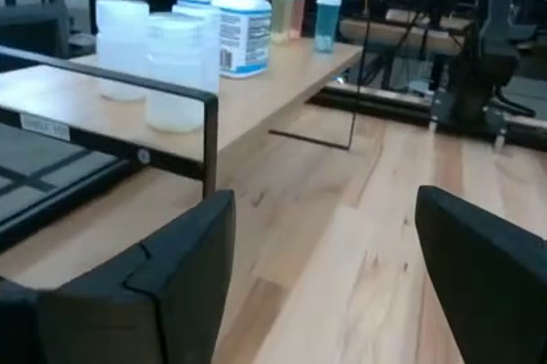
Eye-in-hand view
Ignoring sideways offset, the white cap at <121, 13> is ahead of the fingertips along the gripper's pointing direction by 17.2 cm.
Right now, the white bottle at <243, 3> is 26.6 cm from the gripper tips.
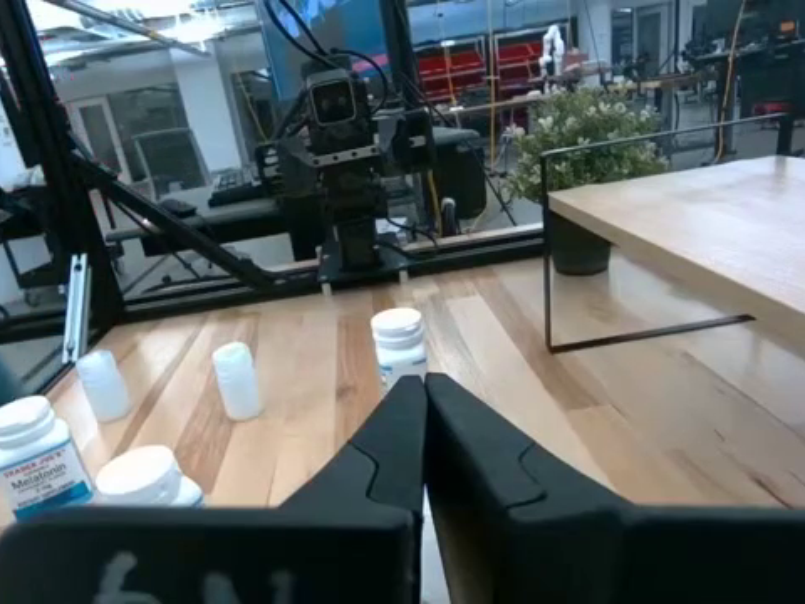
Ignoring sideways offset, the white bottle at <36, 463> is ahead of the fingertips along the gripper's pointing direction by 20.6 cm.
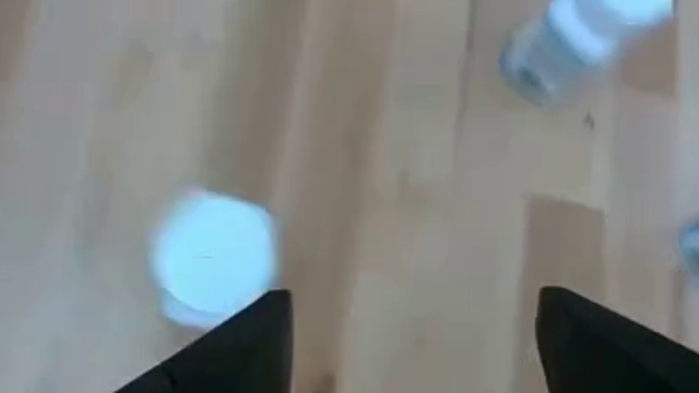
Ignoring sideways offset, the white cap at <213, 246> is ahead of the fingertips along the gripper's pointing direction by 8.4 cm.
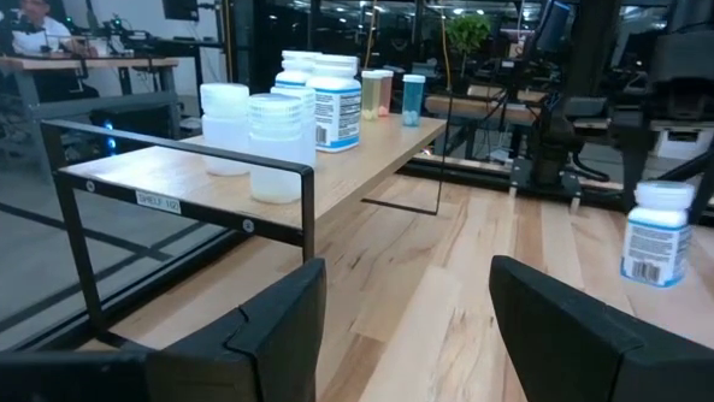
Ignoring sideways offset, the white bottle at <653, 264> is ahead of the fingertips along the gripper's pointing direction by 18.1 cm.
